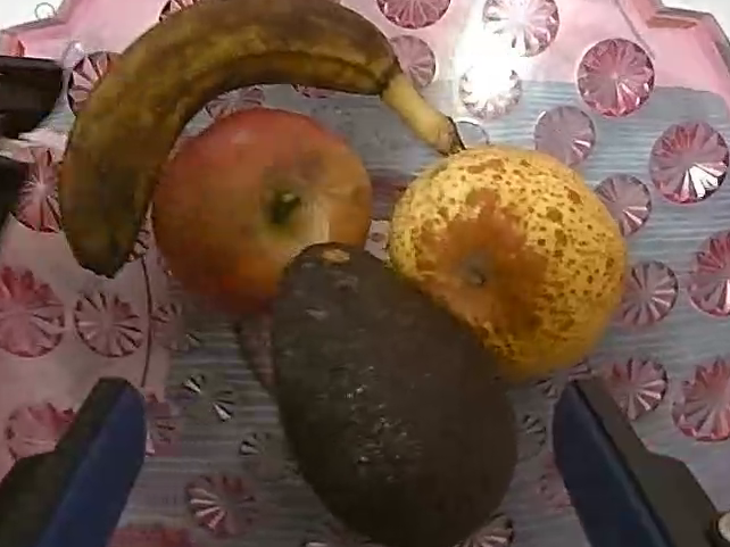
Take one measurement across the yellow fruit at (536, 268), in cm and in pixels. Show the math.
Real size ≈ 6.6 cm
Opposite edges: (430, 168), (602, 331)
Size in pixels = sqrt((602 - 430)^2 + (331 - 168)^2) = 237 px
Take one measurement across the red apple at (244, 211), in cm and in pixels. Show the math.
Real size ≈ 6.2 cm
Opposite edges: (166, 263), (347, 144)
Size in pixels = sqrt((347 - 166)^2 + (263 - 144)^2) = 217 px
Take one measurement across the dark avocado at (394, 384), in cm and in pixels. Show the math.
Real size ≈ 5.3 cm
Opposite edges: (307, 479), (456, 318)
Size in pixels = sqrt((456 - 307)^2 + (479 - 318)^2) = 219 px
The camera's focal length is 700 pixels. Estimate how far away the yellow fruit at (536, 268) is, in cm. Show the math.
Depth = focal length * real size / size in pixels = 700 * 6.6 / 237 = 19.5 cm
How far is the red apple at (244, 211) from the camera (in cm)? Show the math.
Depth = focal length * real size / size in pixels = 700 * 6.2 / 217 = 20.0 cm
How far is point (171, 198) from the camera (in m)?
0.193
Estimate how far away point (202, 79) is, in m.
0.211
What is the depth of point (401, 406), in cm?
14.8
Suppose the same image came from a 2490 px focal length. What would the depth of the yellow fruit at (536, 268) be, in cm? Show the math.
Depth = focal length * real size / size in pixels = 2490 * 6.6 / 237 = 69.3 cm
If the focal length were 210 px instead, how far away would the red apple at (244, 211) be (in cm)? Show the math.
Depth = focal length * real size / size in pixels = 210 * 6.2 / 217 = 6.0 cm
